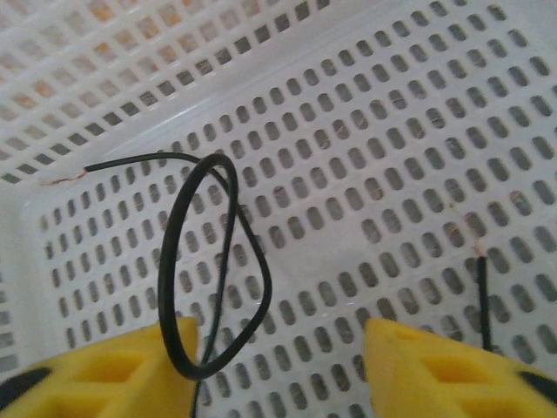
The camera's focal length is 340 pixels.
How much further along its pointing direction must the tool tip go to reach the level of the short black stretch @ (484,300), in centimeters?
I'd say 3.1 centimeters.
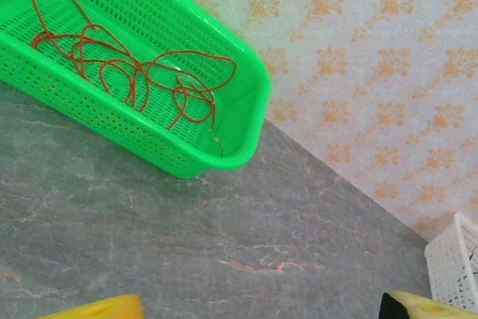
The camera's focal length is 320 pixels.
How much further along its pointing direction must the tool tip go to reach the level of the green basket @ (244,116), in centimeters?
I'd say 39.0 centimeters.
